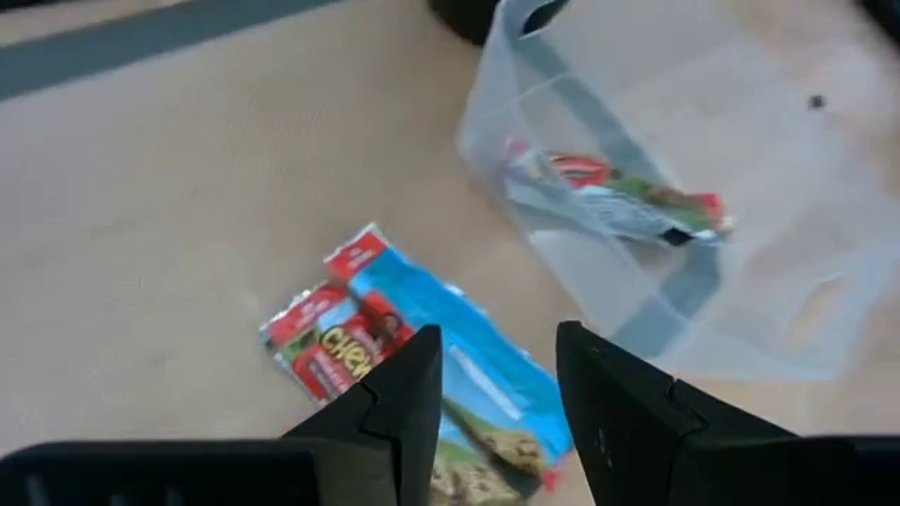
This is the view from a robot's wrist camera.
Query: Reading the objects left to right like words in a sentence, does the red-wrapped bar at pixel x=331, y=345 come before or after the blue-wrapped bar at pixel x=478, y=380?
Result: before
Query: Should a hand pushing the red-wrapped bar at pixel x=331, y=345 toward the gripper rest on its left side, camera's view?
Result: yes
